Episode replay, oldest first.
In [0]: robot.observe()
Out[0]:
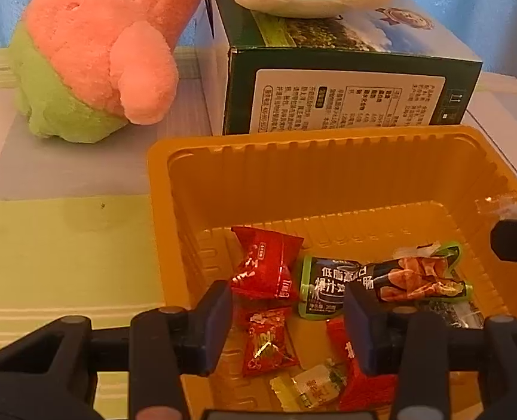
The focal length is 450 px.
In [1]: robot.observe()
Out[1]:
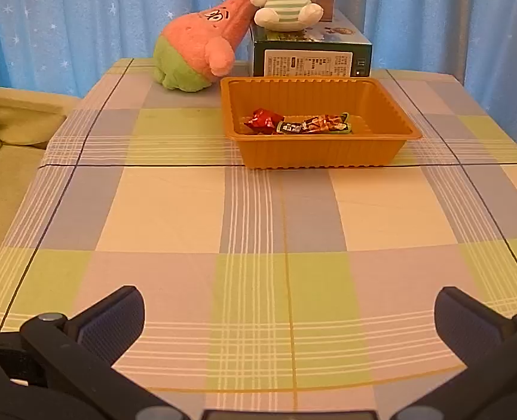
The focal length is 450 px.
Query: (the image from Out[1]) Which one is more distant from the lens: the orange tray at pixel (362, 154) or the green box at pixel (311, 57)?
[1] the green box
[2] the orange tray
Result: [1] the green box
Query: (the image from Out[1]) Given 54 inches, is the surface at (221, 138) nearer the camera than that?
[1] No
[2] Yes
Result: [2] Yes
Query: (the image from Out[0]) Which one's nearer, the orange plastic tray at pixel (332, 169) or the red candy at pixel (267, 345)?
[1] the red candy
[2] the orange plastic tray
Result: [1] the red candy
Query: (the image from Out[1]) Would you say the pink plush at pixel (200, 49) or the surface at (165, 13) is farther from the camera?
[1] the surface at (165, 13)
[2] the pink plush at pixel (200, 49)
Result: [1] the surface at (165, 13)
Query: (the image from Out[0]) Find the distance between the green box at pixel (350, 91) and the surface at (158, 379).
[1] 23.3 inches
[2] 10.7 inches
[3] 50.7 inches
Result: [2] 10.7 inches
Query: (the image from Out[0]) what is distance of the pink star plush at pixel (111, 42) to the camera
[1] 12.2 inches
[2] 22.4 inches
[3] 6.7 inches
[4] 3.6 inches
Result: [1] 12.2 inches
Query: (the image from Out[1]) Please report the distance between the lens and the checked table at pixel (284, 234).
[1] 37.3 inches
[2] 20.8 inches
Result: [2] 20.8 inches
